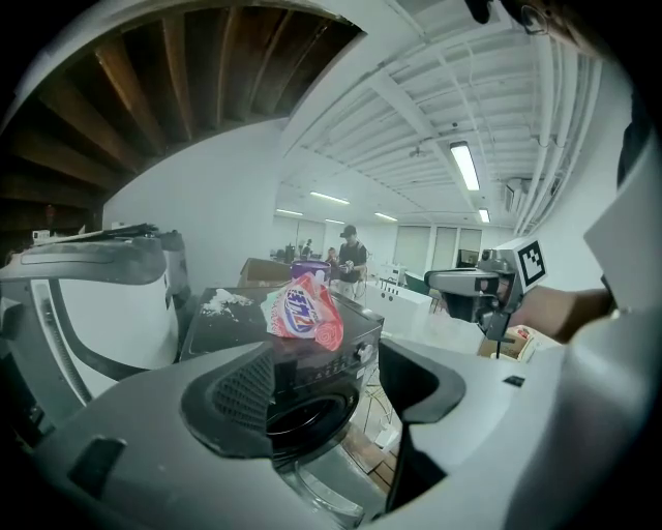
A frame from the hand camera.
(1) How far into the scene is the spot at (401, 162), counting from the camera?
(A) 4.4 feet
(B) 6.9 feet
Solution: B
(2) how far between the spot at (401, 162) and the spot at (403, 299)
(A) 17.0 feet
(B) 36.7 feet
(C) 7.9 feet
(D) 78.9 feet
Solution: C
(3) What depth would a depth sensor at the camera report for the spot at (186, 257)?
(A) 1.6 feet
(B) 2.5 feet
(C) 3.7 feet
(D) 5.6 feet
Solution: C
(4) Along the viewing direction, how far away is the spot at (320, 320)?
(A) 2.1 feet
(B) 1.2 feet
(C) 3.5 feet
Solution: B
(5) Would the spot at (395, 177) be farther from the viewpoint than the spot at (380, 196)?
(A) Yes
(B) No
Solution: B
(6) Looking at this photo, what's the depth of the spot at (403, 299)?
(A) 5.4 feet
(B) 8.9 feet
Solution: B
